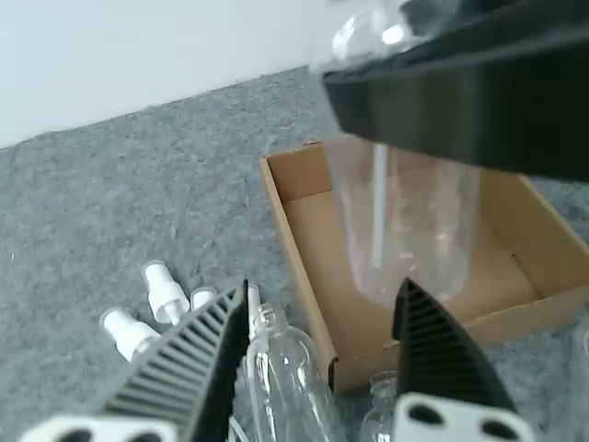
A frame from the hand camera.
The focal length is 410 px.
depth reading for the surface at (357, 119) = 0.08 m.
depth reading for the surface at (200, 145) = 0.42 m.
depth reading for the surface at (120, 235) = 0.35 m.
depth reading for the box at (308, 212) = 0.34 m.
